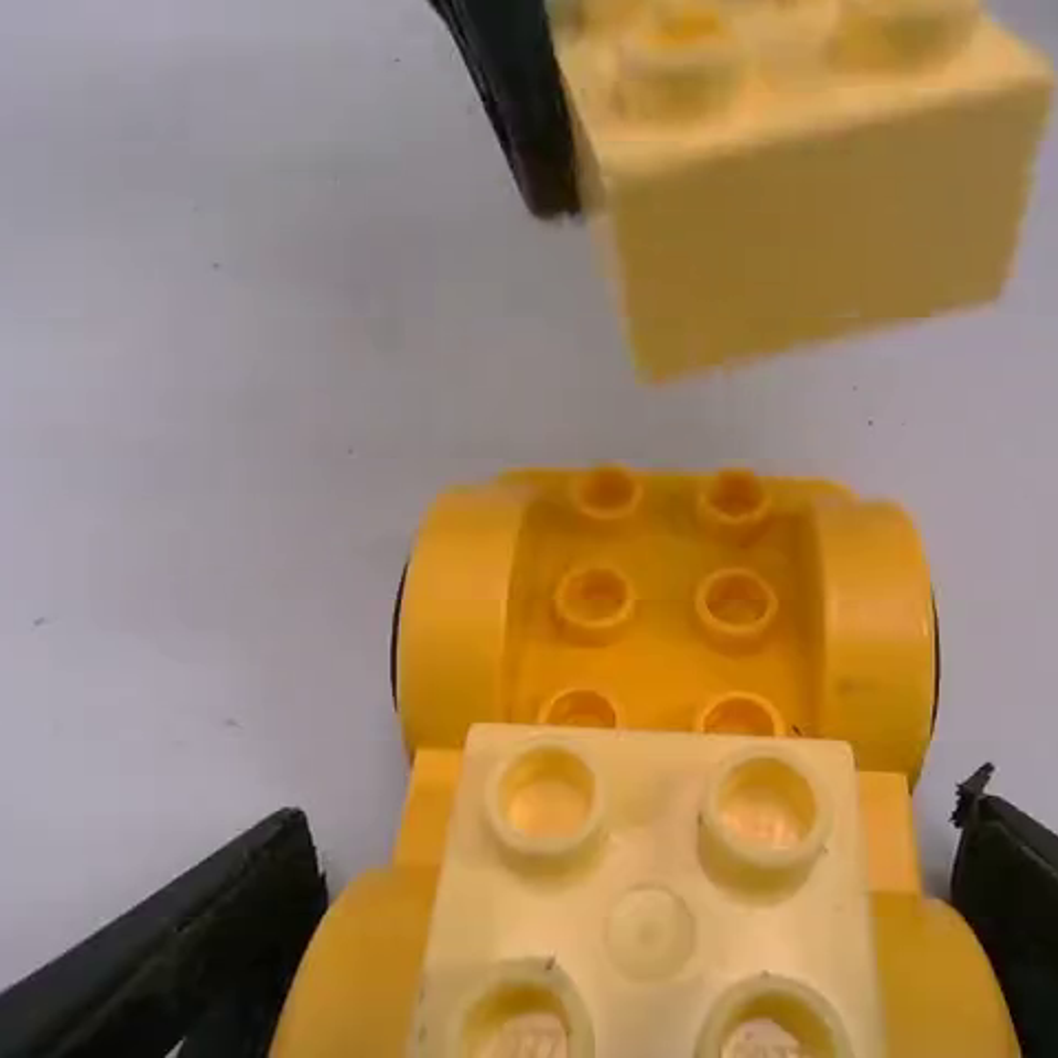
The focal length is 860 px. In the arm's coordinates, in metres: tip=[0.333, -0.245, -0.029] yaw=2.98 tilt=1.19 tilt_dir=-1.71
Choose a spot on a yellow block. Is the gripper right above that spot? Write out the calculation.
Yellow block: pixel (651, 937)
Going straight down, the gripper lands at: (636, 849)
Offset right in the picture ≈ 0.003 m
Offset up in the picture ≈ -0.018 m
Picture right, in the arm's axes = (cos(yaw), sin(yaw)) = (cos(2.98), sin(2.98)) = (-0.987, 0.161)
Picture up, in the arm's axes = (-sin(yaw), cos(yaw)) = (-0.161, -0.987)
Move = offset right × picture right + offset up × picture up = 0.003 × (-0.987, 0.161) + (-0.018) × (-0.161, -0.987) = (0.000, 0.018) m
Goal = tip + move = (0.333, -0.245) + (0.000, 0.018) = (0.333, -0.227) m
Distance to move = √(0.000² + 0.018²) = 0.018 m
Lined up (within 0.02 m)? 0.018 < 0.02, so yes
